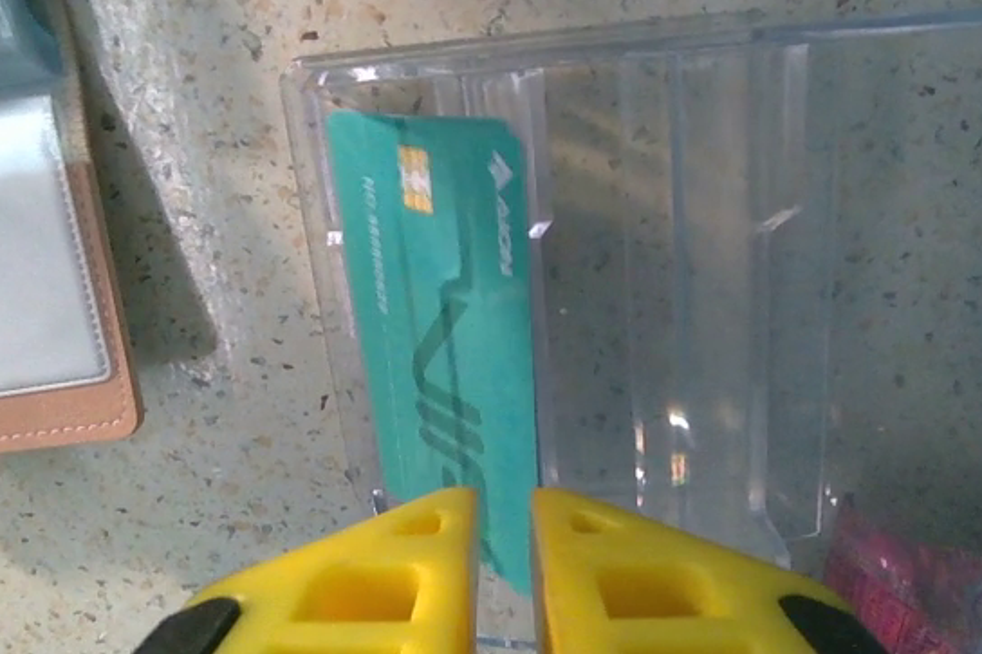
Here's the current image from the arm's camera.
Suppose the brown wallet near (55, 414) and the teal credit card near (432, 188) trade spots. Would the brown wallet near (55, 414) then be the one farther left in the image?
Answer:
No
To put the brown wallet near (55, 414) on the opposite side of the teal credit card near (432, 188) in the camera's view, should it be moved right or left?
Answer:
Right
